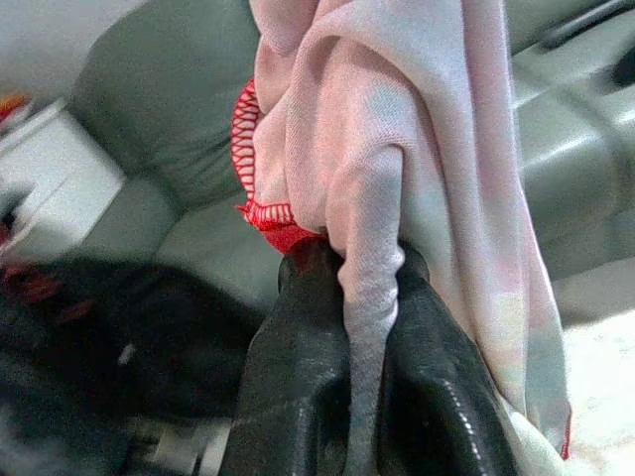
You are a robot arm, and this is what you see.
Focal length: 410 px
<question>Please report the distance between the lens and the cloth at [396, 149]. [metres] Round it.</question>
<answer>0.07</answer>
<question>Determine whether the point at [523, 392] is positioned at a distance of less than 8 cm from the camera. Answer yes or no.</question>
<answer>no</answer>
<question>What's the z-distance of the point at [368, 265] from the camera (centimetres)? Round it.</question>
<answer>6</answer>
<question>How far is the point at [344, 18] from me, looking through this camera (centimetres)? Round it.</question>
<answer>7</answer>
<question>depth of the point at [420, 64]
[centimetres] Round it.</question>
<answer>7</answer>
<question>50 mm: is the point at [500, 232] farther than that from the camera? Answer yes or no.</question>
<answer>yes</answer>
